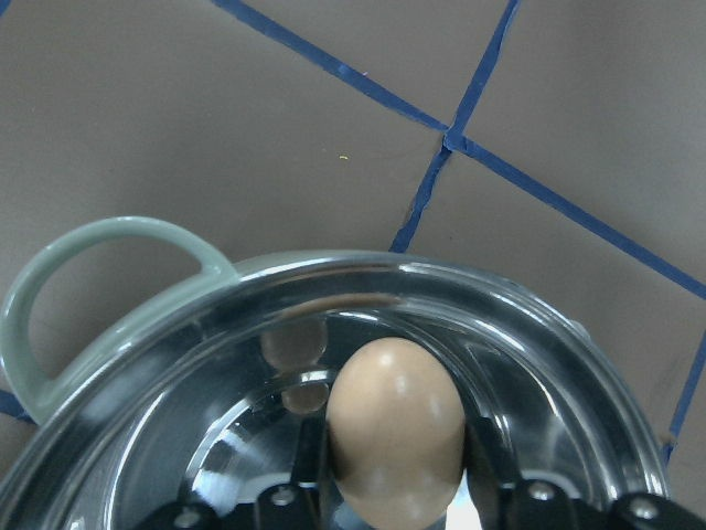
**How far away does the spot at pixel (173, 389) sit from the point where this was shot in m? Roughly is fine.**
0.18 m

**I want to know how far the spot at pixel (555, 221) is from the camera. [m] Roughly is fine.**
0.33 m

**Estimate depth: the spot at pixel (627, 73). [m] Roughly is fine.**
0.35 m

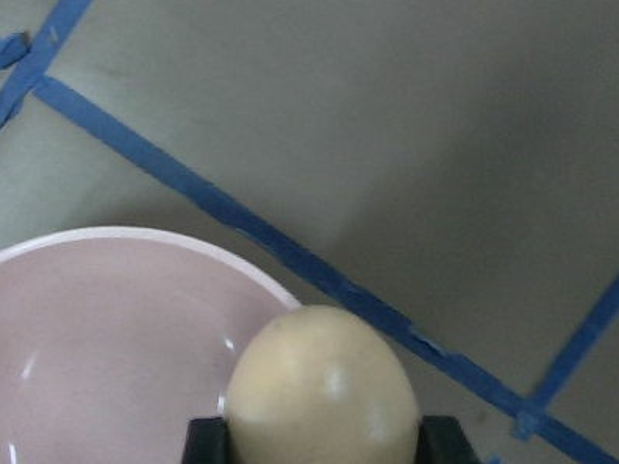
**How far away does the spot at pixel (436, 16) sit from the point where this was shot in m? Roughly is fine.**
0.27 m

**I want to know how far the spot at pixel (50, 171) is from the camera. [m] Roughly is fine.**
0.26 m

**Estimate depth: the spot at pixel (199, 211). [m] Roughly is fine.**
0.27 m

